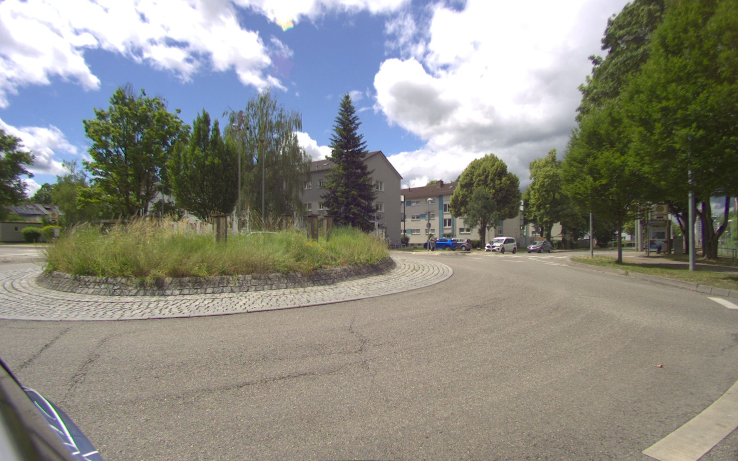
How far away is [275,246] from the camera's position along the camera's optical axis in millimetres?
11456

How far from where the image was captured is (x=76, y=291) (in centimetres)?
912

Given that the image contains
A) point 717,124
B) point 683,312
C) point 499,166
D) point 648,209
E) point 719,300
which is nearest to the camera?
point 683,312

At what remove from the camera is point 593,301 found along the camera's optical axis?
8.35 meters

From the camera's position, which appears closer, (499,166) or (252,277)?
(252,277)

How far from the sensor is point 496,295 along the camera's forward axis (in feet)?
30.4

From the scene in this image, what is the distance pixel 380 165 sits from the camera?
51119mm

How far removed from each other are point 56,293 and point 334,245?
7.56 meters

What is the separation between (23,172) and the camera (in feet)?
169

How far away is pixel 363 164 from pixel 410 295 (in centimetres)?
3977

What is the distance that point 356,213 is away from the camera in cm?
4622

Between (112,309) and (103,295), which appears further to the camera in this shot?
(103,295)

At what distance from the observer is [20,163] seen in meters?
49.9

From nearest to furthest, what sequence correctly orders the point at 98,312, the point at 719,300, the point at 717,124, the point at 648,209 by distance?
the point at 98,312, the point at 719,300, the point at 717,124, the point at 648,209

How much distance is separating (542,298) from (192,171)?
26.6m

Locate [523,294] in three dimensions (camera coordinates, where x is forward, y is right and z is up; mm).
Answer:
(9273, 3870, -1546)

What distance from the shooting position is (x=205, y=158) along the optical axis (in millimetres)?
28406

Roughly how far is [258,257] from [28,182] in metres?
58.3

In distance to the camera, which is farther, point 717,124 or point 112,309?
point 717,124

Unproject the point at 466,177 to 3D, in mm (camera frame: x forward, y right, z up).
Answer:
(57653, 15483, 7572)

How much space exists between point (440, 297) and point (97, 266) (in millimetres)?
8475

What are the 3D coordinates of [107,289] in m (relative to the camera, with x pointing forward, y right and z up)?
(8.97, -5.99, -1.38)

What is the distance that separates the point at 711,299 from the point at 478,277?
5.78 m
